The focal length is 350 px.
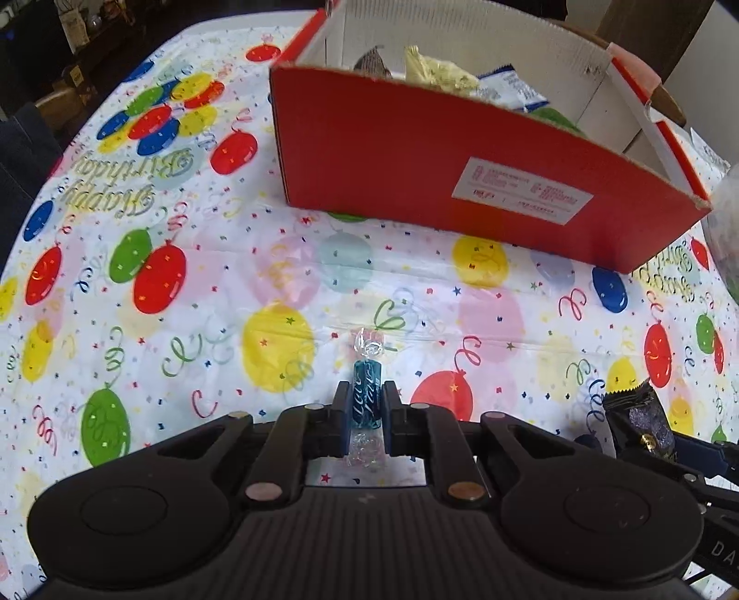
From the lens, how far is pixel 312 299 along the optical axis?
0.653ft

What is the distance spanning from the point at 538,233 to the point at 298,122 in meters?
0.17

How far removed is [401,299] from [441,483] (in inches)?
5.79

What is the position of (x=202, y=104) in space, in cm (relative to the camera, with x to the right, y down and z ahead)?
(-15.8, -19.6, 26.5)

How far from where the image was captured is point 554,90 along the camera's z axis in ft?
0.91

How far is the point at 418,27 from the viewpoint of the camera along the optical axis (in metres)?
0.25

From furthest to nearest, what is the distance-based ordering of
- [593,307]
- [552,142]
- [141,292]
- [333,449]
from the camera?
[593,307], [141,292], [552,142], [333,449]

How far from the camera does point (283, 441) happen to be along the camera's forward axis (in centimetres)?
8.0

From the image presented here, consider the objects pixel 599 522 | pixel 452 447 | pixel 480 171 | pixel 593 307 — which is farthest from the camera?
pixel 593 307

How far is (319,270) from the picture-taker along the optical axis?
0.21 m

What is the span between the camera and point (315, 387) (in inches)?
7.13

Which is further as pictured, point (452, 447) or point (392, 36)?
point (392, 36)

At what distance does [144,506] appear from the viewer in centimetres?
4.7

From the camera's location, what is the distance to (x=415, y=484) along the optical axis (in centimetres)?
16.6

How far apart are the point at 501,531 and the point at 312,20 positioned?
0.796 ft

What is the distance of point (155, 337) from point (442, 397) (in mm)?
173

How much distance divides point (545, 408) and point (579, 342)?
55 millimetres

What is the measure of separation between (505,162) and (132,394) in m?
0.24

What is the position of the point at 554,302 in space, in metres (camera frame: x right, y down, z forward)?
(0.129, -0.003, 0.213)

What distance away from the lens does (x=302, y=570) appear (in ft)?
0.13

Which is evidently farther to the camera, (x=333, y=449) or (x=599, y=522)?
(x=333, y=449)

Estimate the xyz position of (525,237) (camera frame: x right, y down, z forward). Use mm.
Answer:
(110, -48, 215)

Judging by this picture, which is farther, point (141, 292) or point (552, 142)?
point (141, 292)
